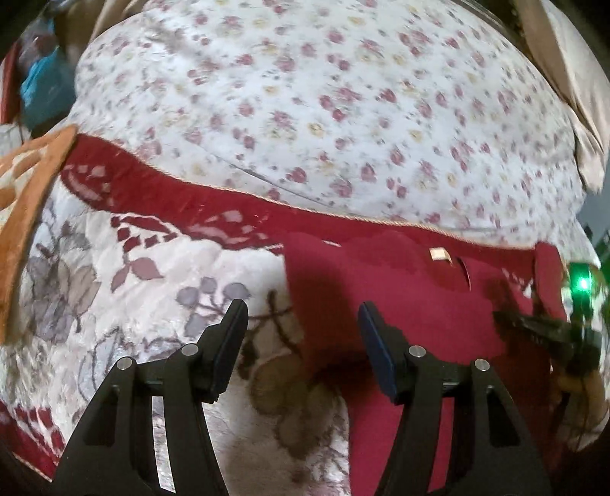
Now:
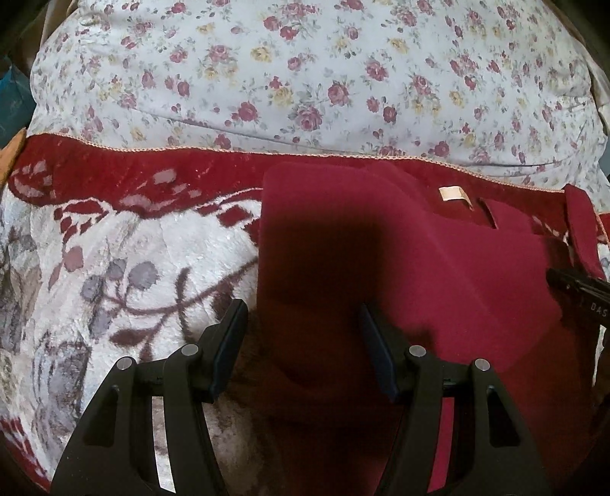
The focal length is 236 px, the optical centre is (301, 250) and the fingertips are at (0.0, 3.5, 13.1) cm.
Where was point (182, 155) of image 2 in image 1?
[240, 198]
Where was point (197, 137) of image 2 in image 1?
[253, 186]
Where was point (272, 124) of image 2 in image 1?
[316, 188]
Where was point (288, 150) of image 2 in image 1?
[324, 210]
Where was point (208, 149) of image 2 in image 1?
[261, 198]
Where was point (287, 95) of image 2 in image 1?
[331, 168]
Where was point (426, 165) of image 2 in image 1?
[421, 231]
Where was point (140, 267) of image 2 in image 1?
[233, 286]
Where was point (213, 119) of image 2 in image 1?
[270, 175]
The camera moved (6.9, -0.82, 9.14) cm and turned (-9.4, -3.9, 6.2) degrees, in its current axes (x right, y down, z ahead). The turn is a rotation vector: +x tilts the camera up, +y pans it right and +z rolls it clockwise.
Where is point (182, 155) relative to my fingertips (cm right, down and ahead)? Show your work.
Same point in image 1: (240, 198)
Lens distortion: too large to triangulate
Estimated depth ≈ 25.2 cm
Right of the camera ≈ -15.1 cm
Down from the camera ≈ -12.0 cm
From the fingertips = (right, down, depth) − fingertips = (-15.1, -12.0, 25.2) − (0.0, 3.5, 13.1) = (-15.1, -15.5, 12.1) cm
Between the fingers? no
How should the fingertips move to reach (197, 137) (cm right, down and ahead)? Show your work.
Same point in image 1: (253, 186)
Lens distortion: too large to triangulate
Estimated depth ≈ 26.2 cm
Right of the camera ≈ -13.7 cm
Down from the camera ≈ -14.8 cm
From the fingertips = (right, down, depth) − fingertips = (-13.7, -14.8, 26.2) − (0.0, 3.5, 13.1) = (-13.7, -18.3, 13.1) cm
Between the fingers? no
